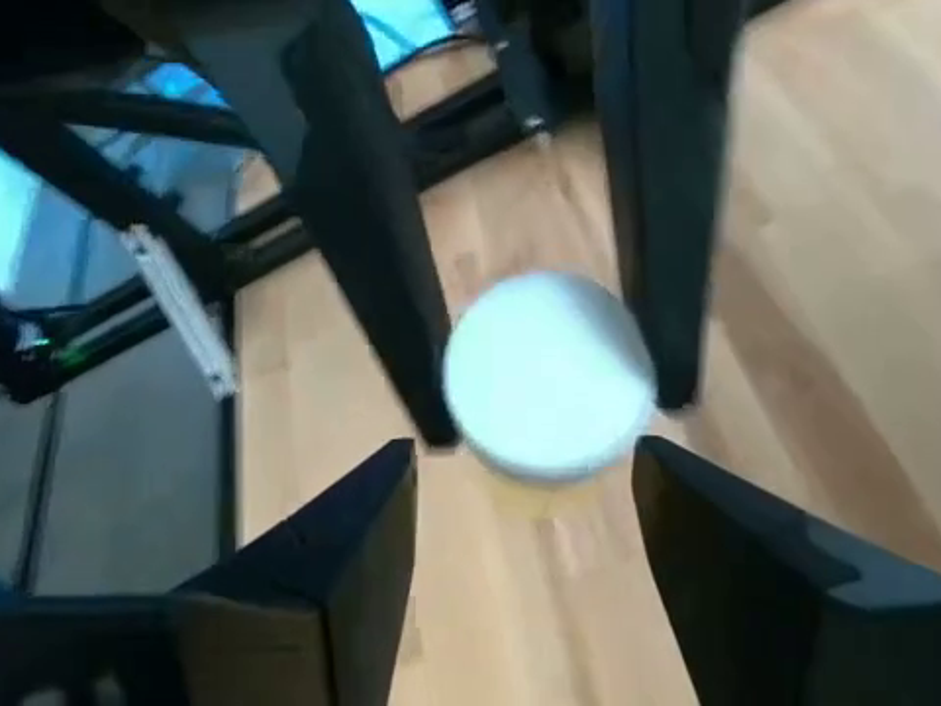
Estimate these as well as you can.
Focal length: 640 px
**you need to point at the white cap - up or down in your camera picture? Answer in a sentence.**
In image space, the end effector points at the white cap after moving up.

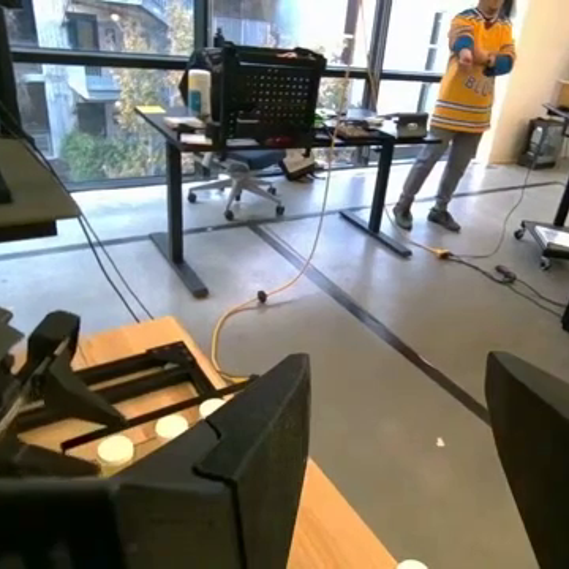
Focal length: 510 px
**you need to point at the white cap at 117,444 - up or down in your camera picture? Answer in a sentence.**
In image space, the end effector points at the white cap at 117,444 after moving down.

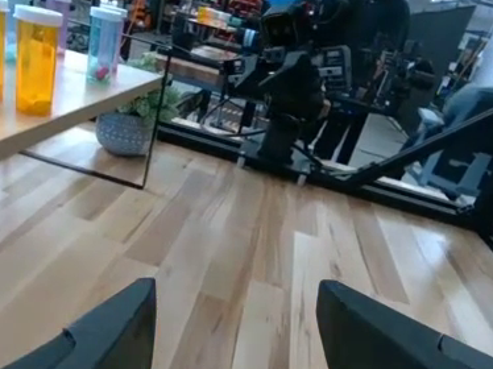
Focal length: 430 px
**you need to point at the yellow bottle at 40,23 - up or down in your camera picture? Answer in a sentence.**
In image space, the end effector points at the yellow bottle at 40,23 after moving up.

